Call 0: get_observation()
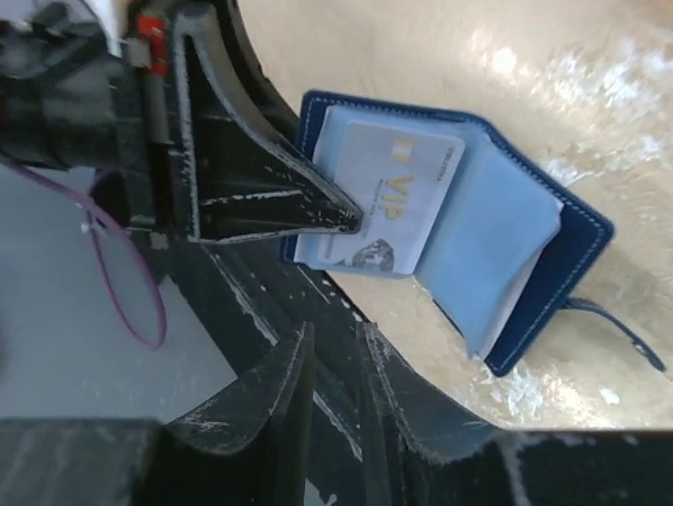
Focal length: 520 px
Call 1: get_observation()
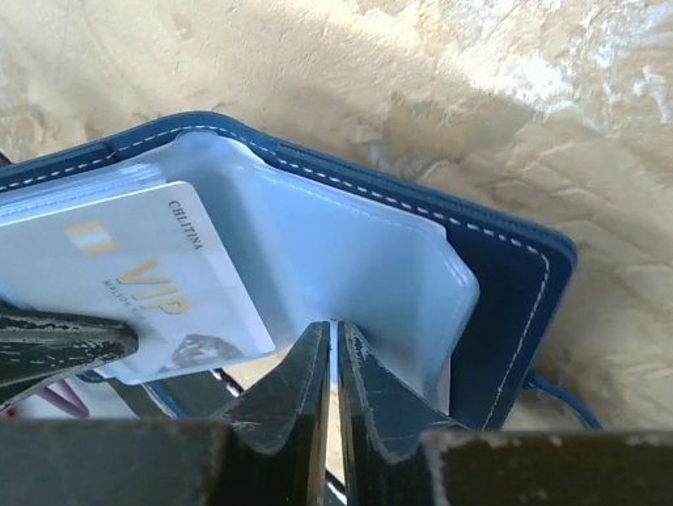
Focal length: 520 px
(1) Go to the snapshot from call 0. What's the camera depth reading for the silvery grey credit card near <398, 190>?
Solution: 24.4cm.
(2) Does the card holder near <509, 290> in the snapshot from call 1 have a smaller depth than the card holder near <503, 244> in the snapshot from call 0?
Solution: Yep.
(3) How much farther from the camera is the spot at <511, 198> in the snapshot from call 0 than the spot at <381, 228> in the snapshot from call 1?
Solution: 10.9cm.
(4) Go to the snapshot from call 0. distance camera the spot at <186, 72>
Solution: 18.5cm.
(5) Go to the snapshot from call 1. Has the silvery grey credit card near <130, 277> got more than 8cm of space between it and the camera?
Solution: Yep.
